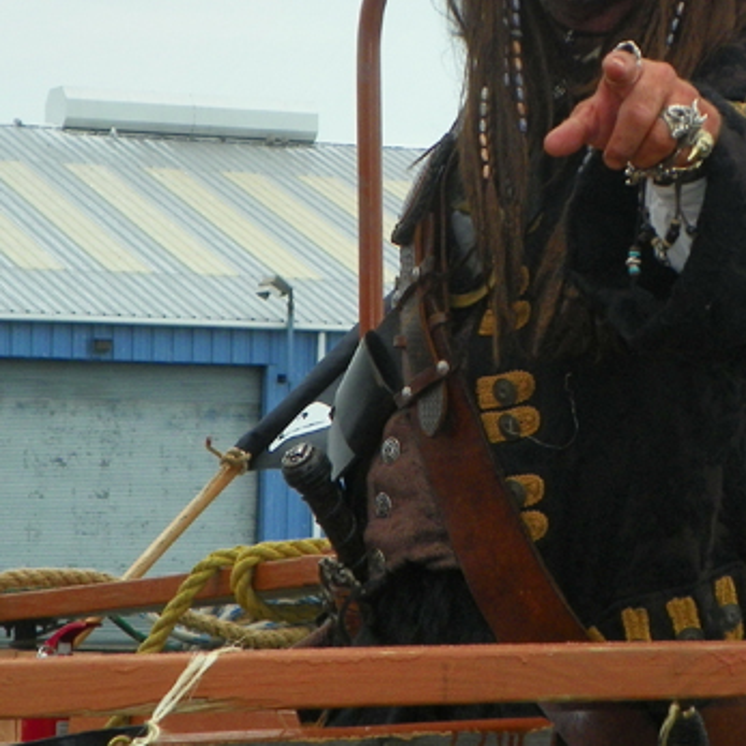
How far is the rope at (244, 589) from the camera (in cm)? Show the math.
Edge pixels: (139, 651), (326, 542)
Real size ≈ 39.4 cm
Size in the image = √((326 − 139)² + (651 − 542)²) = 216 px
Focal length ≈ 3810 px
Depth = focal length × real size ÷ size in the image = 3810 × 39.4 ÷ 216 = 695.0 cm
